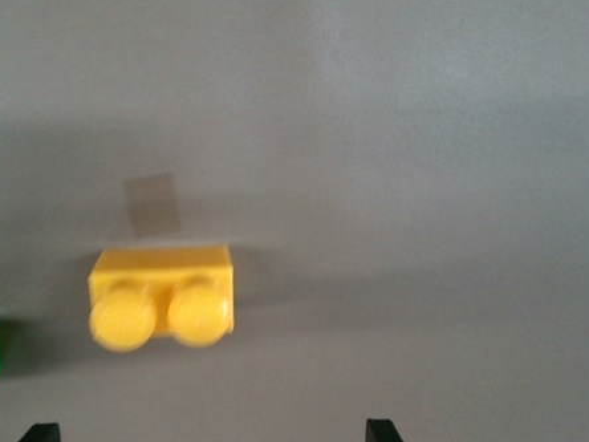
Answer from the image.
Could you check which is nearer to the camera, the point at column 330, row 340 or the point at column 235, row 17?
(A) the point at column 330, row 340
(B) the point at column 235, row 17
B
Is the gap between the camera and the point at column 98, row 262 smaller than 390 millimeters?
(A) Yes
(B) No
A
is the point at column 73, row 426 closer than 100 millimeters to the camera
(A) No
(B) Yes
A
